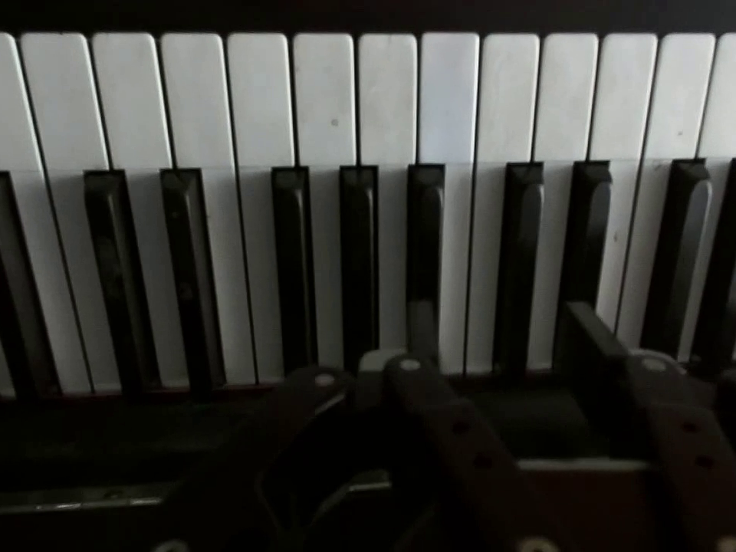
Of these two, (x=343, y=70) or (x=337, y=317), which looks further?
(x=337, y=317)

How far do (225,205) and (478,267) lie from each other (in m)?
0.108

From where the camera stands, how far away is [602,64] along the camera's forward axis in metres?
0.215

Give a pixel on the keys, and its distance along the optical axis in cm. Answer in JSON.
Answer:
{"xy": [327, 100], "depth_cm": 21.5}

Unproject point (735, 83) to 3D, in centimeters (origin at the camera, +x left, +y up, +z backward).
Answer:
(-14.7, 7.7, -22.0)

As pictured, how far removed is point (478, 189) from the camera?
22.9 cm

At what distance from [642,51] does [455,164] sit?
0.272ft

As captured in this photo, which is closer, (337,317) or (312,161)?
(312,161)

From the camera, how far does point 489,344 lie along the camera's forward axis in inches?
10.02

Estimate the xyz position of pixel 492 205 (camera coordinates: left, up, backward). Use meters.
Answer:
(-0.052, 0.030, -0.232)

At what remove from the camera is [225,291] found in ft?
0.785

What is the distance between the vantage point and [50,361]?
0.246 meters

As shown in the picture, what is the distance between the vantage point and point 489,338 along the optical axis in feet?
0.831

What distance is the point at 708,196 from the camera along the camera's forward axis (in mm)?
224

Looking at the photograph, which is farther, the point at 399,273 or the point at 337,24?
the point at 399,273

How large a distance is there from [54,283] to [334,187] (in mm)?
121

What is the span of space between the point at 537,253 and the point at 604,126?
0.188ft

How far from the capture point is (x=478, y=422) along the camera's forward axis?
3.83 inches
